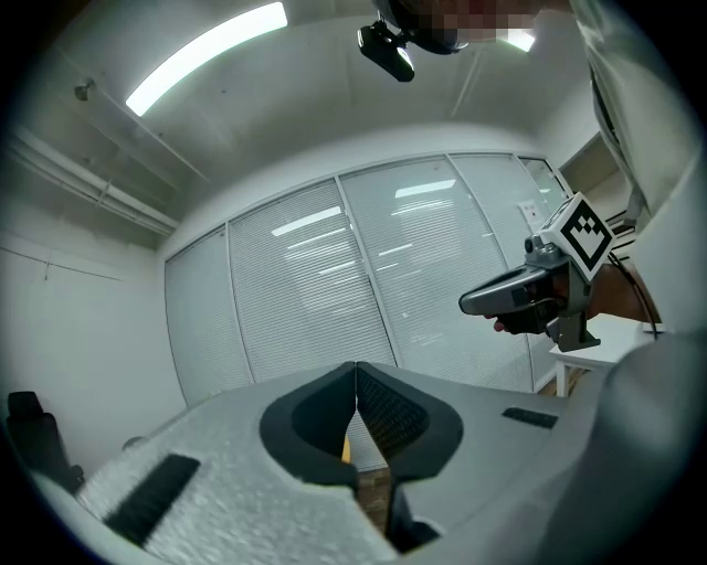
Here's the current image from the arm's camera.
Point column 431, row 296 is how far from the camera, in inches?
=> ~42.3 inches
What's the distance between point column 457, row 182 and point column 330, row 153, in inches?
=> ~46.4 inches
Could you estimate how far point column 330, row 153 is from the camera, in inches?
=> ~51.8 inches
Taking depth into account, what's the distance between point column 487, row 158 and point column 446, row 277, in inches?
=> ~58.3 inches
